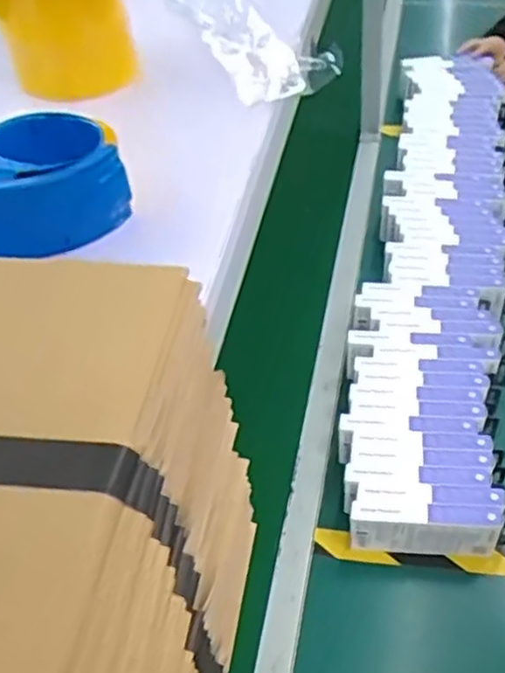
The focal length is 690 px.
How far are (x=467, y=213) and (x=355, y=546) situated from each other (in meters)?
0.65

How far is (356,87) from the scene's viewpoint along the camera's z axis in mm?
1535

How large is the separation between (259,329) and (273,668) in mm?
1009

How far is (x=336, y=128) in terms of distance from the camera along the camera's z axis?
1.56 metres

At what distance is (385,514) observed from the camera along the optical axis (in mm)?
766

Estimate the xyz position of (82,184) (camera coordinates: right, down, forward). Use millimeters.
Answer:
(-112, -97, 510)

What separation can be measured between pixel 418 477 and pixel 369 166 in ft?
2.73

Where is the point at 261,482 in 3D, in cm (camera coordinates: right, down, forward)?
(2.3, 34.3, 158.1)

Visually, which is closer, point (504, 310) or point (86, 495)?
point (86, 495)

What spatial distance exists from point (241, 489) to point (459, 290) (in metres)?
0.85

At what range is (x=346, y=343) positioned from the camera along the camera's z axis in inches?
40.09

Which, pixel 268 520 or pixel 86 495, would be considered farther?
pixel 268 520

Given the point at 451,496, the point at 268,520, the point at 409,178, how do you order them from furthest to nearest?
the point at 268,520
the point at 409,178
the point at 451,496

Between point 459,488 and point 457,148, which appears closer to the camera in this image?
point 459,488

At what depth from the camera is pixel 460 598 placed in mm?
754

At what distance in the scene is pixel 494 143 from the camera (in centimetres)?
137.1

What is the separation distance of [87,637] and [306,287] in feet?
5.03

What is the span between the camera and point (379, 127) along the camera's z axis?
158.4 centimetres

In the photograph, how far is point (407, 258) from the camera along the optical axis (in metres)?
1.13

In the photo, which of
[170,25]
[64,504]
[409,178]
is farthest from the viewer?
[409,178]

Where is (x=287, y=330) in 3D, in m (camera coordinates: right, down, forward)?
(0.088, -0.005, 1.666)

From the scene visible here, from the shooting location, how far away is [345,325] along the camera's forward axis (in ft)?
3.48

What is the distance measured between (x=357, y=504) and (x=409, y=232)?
55.5 cm
